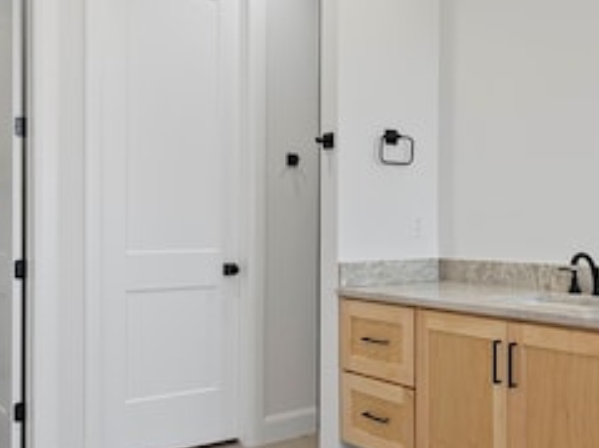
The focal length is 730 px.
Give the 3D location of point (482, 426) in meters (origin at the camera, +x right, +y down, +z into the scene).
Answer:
(0.59, 0.65, 2.28)

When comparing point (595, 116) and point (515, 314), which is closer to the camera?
point (515, 314)

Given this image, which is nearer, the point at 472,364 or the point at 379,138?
the point at 472,364

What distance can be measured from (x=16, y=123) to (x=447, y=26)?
6.30 ft

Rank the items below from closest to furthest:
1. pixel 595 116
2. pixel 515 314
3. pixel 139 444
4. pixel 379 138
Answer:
pixel 515 314 < pixel 595 116 < pixel 379 138 < pixel 139 444

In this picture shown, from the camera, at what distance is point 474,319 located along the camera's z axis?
2.31 metres

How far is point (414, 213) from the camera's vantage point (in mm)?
3166

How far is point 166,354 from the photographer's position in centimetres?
369

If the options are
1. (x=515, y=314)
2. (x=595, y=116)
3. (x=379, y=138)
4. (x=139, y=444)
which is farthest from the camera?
(x=139, y=444)

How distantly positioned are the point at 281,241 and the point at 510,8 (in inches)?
66.7

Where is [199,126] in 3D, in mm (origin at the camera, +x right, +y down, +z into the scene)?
(-476, -488, 3778)

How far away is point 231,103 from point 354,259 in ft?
4.23

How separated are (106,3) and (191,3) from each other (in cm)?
44

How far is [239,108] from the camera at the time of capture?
385cm

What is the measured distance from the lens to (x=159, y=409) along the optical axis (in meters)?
3.68

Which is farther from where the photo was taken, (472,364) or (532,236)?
(532,236)

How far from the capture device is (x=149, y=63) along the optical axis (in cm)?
364

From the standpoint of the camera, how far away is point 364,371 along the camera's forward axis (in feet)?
9.23

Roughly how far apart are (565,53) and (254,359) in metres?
2.15

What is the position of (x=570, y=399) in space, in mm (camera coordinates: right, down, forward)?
(769, 497, 1970)

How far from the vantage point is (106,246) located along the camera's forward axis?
11.5ft

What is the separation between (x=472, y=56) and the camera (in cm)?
305

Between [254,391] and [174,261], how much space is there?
2.57 ft
